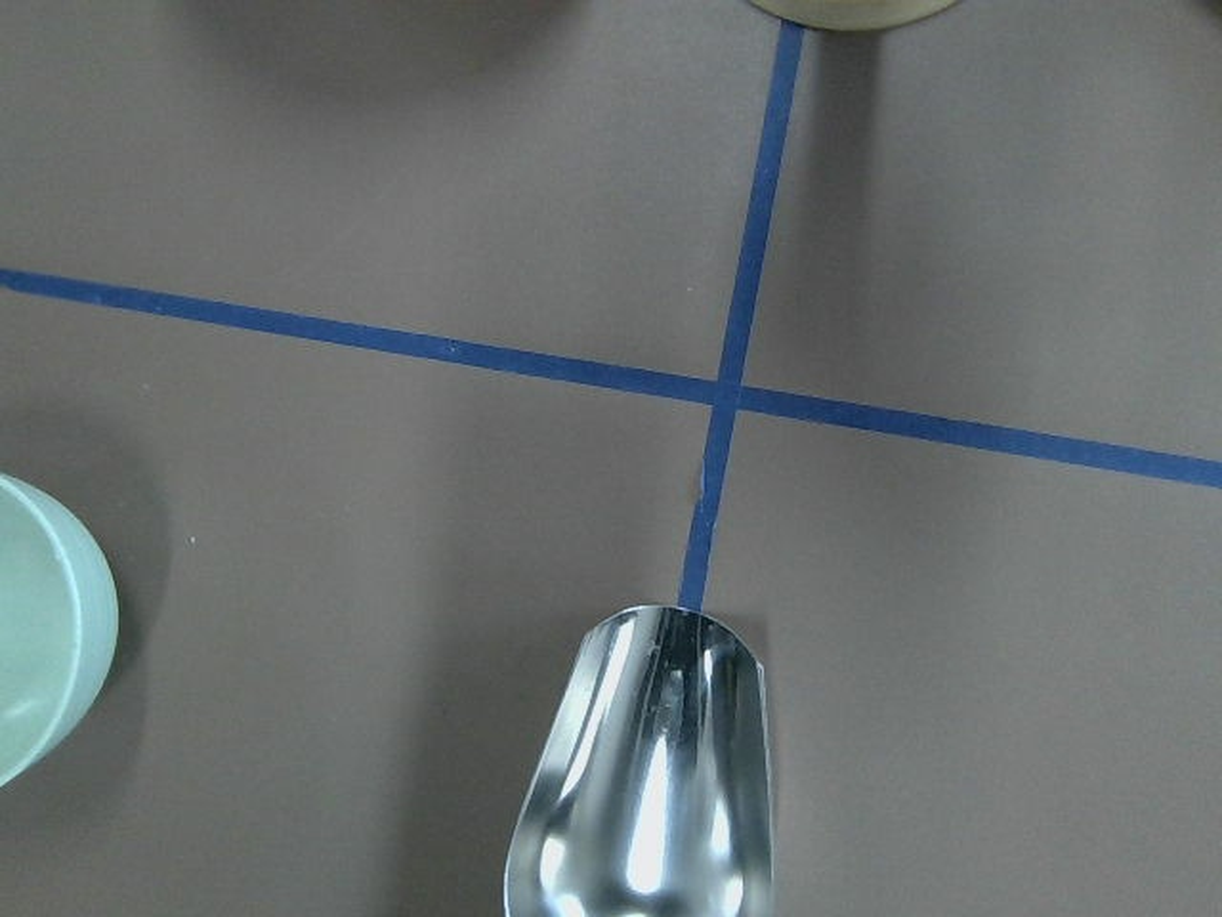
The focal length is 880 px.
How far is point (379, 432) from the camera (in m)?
0.385
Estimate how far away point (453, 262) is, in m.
0.384
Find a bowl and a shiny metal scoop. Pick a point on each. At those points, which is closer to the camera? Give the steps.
Bowl: at (58, 583), depth: about 39.4 cm
Shiny metal scoop: at (646, 812), depth: about 33.8 cm
Depths: 33.8 < 39.4
Closer to the camera: shiny metal scoop
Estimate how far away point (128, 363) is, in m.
0.402
